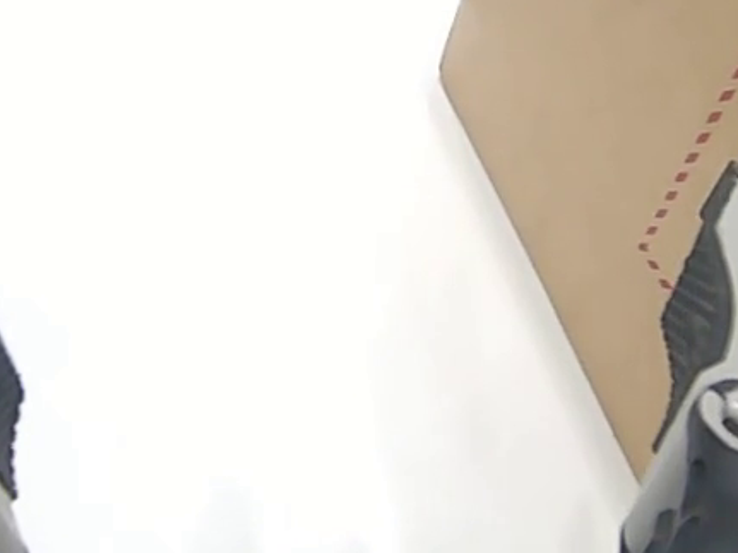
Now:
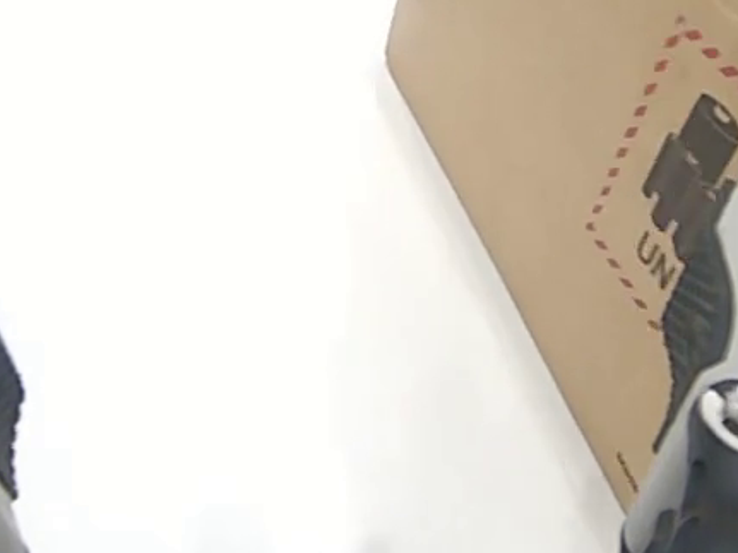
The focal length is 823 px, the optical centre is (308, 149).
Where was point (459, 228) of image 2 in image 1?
[517, 254]
